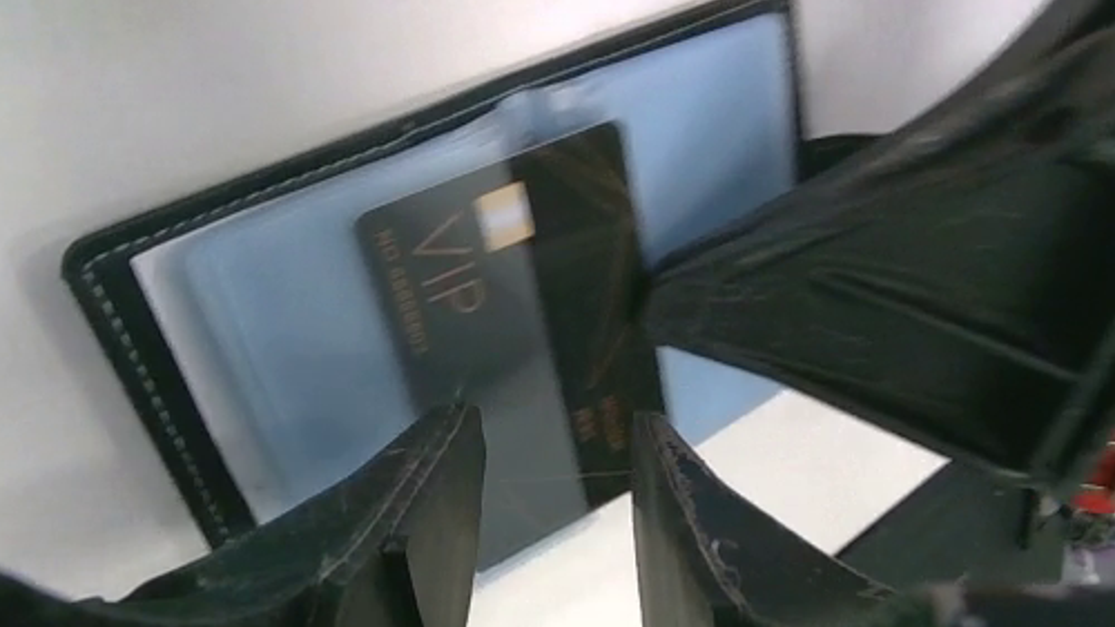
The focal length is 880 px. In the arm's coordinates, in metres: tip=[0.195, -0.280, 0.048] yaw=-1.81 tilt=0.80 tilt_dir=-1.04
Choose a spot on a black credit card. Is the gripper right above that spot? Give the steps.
Black credit card: at (516, 309)
Where the gripper would land: (476, 368)
Offset right in the picture: about 0.009 m
Offset up in the picture: about 0.010 m
Picture right, in the arm's axes = (cos(yaw), sin(yaw)) = (cos(-1.81), sin(-1.81)) = (-0.237, -0.972)
Picture up, in the arm's axes = (-sin(yaw), cos(yaw)) = (0.972, -0.237)
Move = offset right * picture right + offset up * picture up = 0.009 * (-0.237, -0.972) + 0.010 * (0.972, -0.237) = (0.008, -0.011) m
Target = tip + move = (0.195, -0.280) + (0.008, -0.011) = (0.203, -0.291) m
Length of the move = sqrt(0.008^2 + (-0.011)^2) = 0.014 m
Lined up (within 0.02 m)? 0.014 < 0.02, so yes
